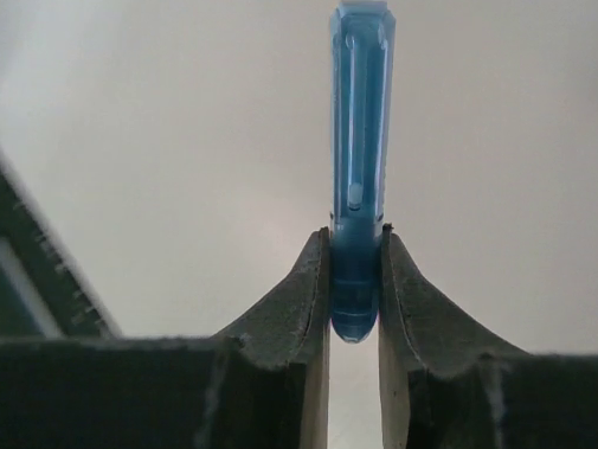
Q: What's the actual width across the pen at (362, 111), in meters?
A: 0.011 meters
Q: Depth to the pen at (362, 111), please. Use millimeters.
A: 107 millimeters
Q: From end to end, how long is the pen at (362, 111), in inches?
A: 3.1 inches
